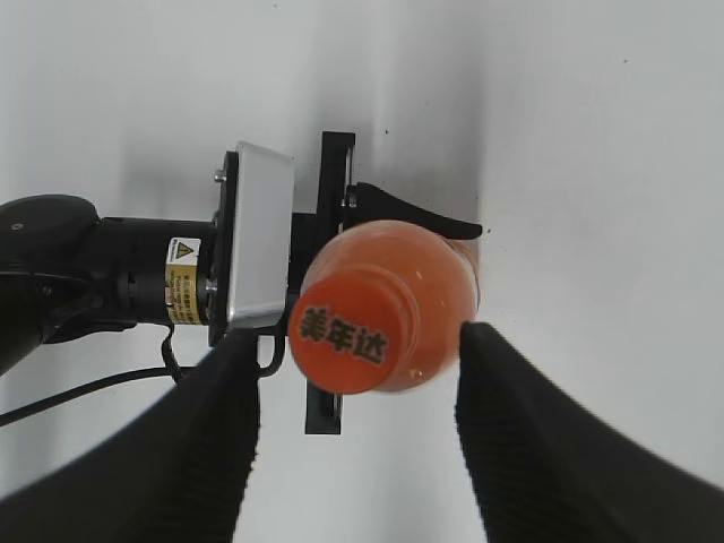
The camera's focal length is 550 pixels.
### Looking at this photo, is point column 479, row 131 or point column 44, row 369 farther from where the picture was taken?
point column 44, row 369

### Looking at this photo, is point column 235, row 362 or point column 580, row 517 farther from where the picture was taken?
point column 235, row 362

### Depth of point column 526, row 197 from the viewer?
34.7 cm

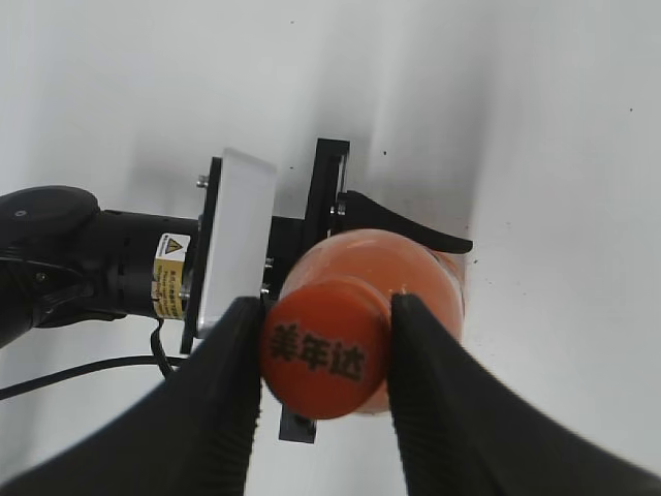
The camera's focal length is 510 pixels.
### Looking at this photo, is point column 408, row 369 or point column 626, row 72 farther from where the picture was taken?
point column 626, row 72

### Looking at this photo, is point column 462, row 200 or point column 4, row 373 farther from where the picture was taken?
point column 4, row 373

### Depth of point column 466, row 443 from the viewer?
6.7 cm

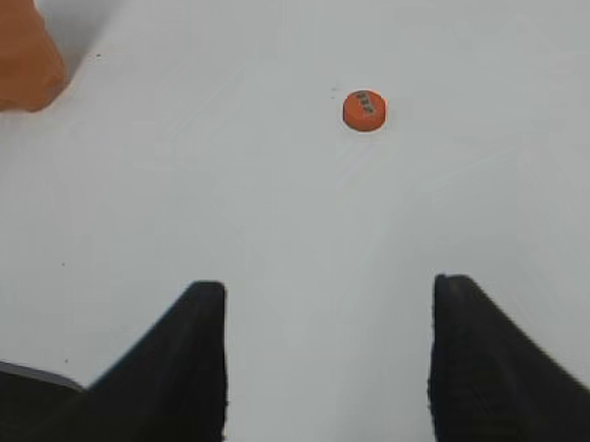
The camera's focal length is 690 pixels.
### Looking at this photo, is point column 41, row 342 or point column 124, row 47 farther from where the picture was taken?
point column 124, row 47

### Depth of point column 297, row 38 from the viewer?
51.8 cm

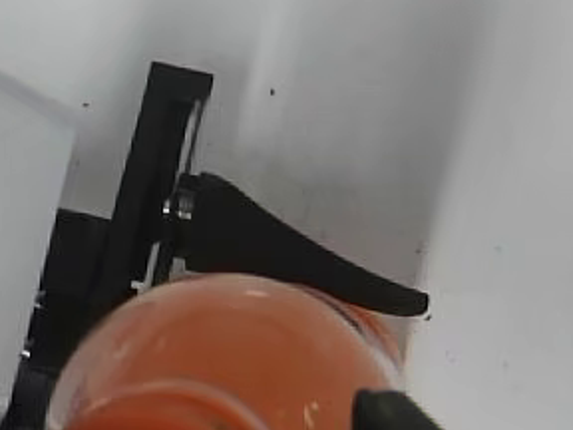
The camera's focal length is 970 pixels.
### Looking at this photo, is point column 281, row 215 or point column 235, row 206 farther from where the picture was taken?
point column 281, row 215

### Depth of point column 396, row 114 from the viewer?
33.5 cm

